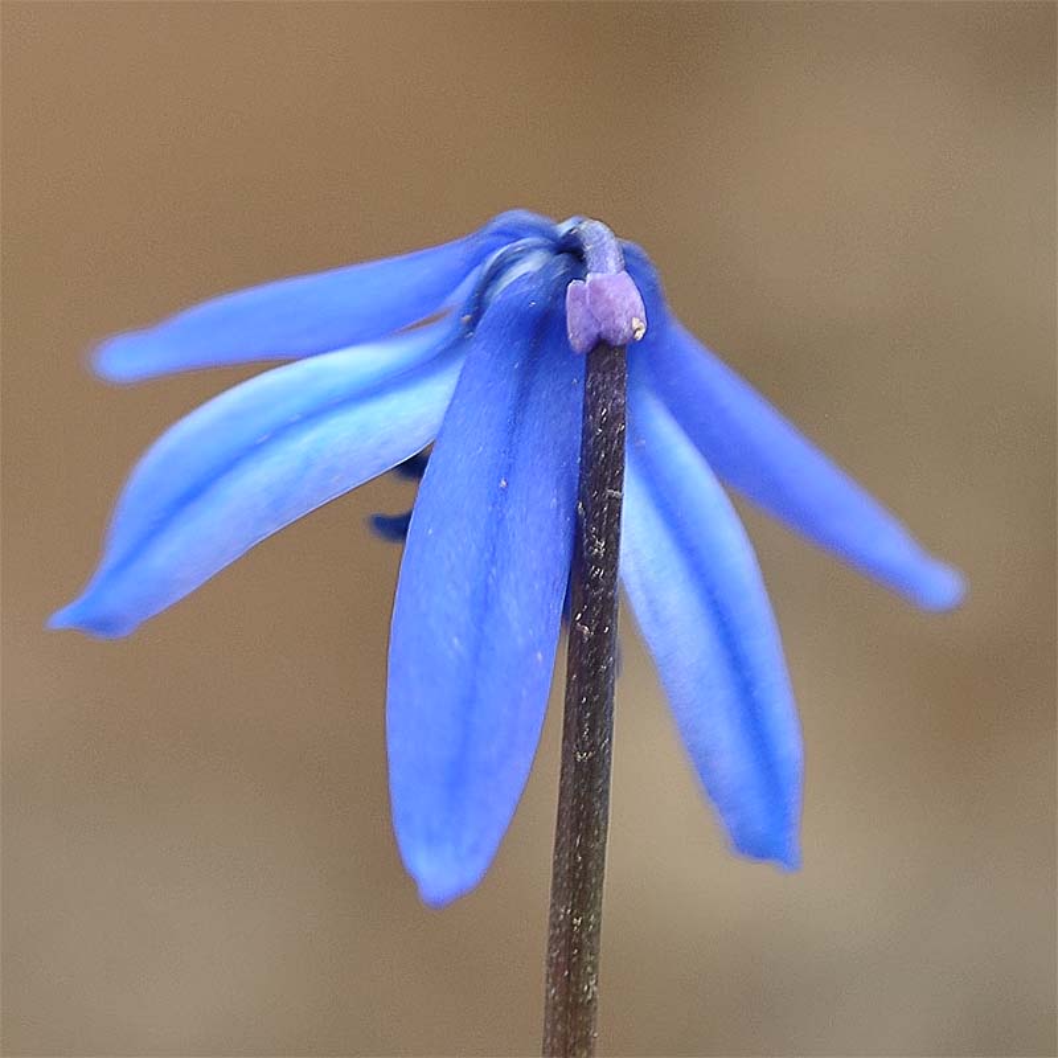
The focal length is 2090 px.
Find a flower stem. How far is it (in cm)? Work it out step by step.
Location: (586, 718)
Endpoints: (565, 1057), (607, 348)
Apparent size = sqrt((607 - 565)**2 + (1057 - 348)**2) = 710 px
Physical size ~ 1.7 cm
Distance from the camera = focal length * physical size / apparent size = 2090 * 1.7 / 710 = 5.0 cm
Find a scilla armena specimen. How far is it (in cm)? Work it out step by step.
Location: (501, 511)
Endpoints: (105, 345), (951, 603)
Apparent size = sqrt((951 - 105)**2 + (603 - 345)**2) = 884 px
Physical size ~ 2.3 cm
Distance from the camera = focal length * physical size / apparent size = 2090 * 2.3 / 884 = 5.4 cm
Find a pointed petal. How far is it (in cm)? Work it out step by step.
Location: (482, 590)
Endpoints: (434, 902), (556, 262)
Apparent size = sqrt((556 - 434)**2 + (902 - 262)**2) = 652 px
Physical size ~ 1.6 cm
Distance from the camera = focal length * physical size / apparent size = 2090 * 1.6 / 652 = 5.1 cm
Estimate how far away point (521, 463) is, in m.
0.05
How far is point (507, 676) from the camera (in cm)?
5.0
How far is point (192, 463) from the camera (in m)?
0.05
